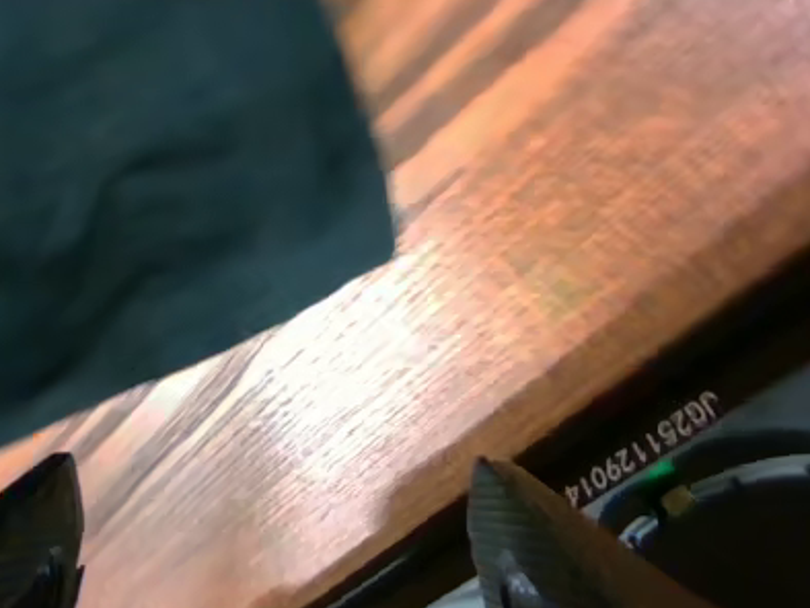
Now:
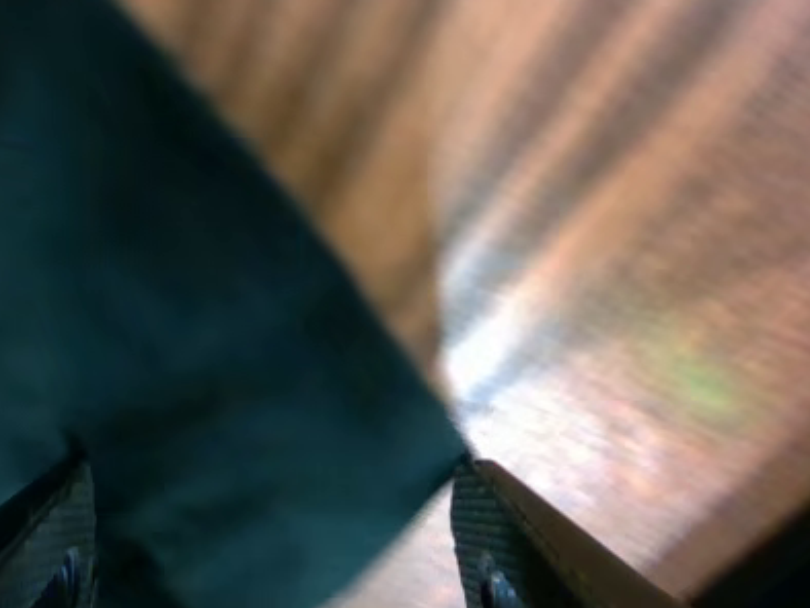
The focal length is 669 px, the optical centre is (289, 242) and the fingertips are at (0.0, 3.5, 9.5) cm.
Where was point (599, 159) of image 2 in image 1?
[511, 45]
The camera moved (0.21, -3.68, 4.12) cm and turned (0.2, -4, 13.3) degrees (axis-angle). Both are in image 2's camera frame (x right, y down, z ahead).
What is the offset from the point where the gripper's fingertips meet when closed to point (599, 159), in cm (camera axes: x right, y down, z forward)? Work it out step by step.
Same point in image 1: (511, 45)
Lens distortion: small
With the camera's turn undone = (511, 45) rotated by (-0.2, 4, -13.3) degrees = (511, -9)
Disparity in y = -9 - 159 = -168 px
Pixels from centre = -9 - 242 = -251 px
Depth = (focal length · move down - pixels from centre · move ahead) / disparity = (669 · (-3.68) - (-251) · 4.12) / (-168) = (-2461.92 - (-1034.12)) / (-168) = -1427.8 / (-168) = 8.5 cm
Right of the camera = (x - centre x) · depth / focal length = (599 - 289) · 8.5 / 669 = 3.9 cm
Down from the camera = (y - centre y) · depth / focal length = (159 - 242) · 8.5 / 669 = -1.1 cm
Offset = (right, down, depth) - fingertips = (3.9, -1.1, 8.5) - (0.0, 3.5, 9.5) = (3.9, -4.6, -1.0) cm
Between the fingers? no
